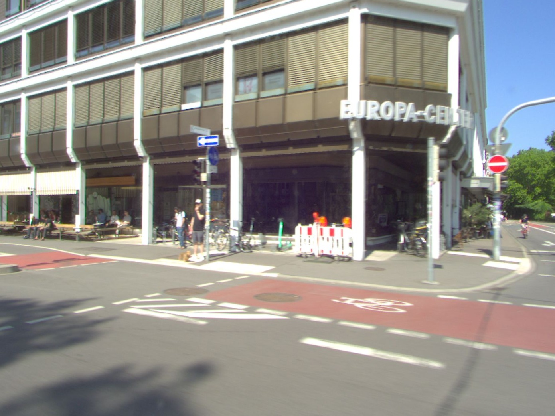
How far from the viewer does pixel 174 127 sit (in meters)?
15.5

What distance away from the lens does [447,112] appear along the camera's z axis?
1237 cm

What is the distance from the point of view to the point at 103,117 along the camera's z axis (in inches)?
697

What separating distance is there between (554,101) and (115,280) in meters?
14.2

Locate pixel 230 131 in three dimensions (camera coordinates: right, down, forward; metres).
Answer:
(-1.73, -2.67, 14.16)

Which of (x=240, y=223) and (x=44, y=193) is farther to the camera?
(x=44, y=193)

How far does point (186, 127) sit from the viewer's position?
1508 centimetres

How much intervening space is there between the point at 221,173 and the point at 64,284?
11.0m

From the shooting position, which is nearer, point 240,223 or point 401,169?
point 240,223

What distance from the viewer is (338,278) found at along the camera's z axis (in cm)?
951

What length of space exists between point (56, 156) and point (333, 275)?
640 inches

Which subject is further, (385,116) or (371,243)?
(371,243)

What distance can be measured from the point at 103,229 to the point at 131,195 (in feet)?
9.98

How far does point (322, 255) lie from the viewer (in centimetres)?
1257

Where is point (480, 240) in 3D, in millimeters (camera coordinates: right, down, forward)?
(12044, 1870, 23777)

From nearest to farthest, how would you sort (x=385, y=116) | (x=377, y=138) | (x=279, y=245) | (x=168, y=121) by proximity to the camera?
(x=385, y=116) → (x=377, y=138) → (x=279, y=245) → (x=168, y=121)

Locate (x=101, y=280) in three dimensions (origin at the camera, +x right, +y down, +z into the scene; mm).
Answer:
(-3959, 1565, 8692)

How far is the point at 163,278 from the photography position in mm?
9189

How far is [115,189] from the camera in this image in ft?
83.5

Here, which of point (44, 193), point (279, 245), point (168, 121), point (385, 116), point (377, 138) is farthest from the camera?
point (44, 193)

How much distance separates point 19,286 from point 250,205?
1258 cm

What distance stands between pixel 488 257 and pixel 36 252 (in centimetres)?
1645

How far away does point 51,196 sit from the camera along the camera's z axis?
2446cm
